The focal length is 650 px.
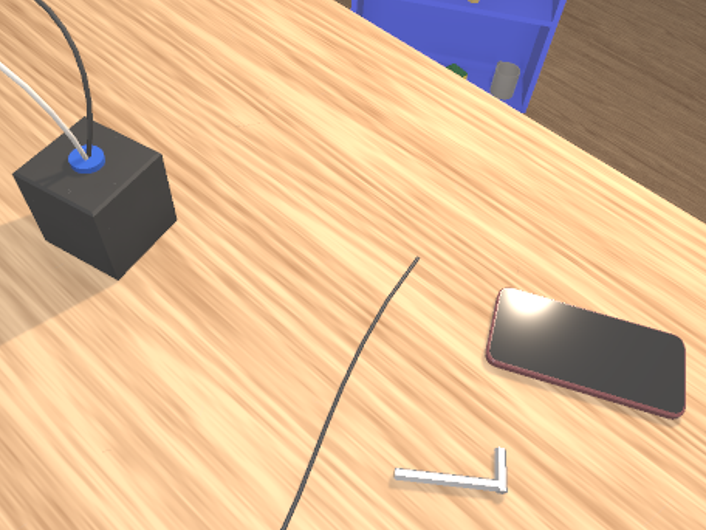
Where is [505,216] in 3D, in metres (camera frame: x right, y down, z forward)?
(0.136, -0.043, 0.579)

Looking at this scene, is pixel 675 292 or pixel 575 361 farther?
pixel 675 292

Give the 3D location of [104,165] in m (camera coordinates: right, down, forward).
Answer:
(-0.178, -0.072, 0.474)

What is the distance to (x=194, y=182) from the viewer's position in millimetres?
577

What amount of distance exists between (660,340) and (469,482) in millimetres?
198

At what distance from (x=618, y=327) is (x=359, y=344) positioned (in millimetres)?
204

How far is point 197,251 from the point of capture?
1.751 feet

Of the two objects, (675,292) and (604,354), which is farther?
(675,292)

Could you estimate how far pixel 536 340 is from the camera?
1.631ft

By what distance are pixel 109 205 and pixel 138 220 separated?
4.2cm

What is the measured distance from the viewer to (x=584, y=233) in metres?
0.574

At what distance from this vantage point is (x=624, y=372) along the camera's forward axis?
1.593 ft

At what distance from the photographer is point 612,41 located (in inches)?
91.12

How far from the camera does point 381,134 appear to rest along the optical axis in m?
0.629

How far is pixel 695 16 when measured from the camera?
2.448m

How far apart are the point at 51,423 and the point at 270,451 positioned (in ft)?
0.484
